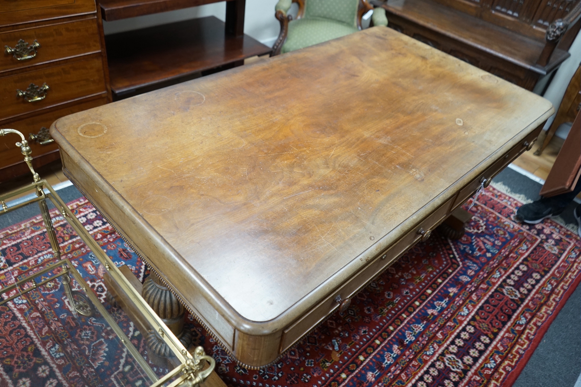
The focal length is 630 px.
Of the sneaker at <537, 212> and the green seat cushion at <314, 32>, the one farther from the camera is the green seat cushion.
The sneaker at <537, 212> has a width of nine centimetres.
Given the shelf board at <173, 52> and the mahogany library table at <294, 176>, the farther one from the lens is the shelf board.
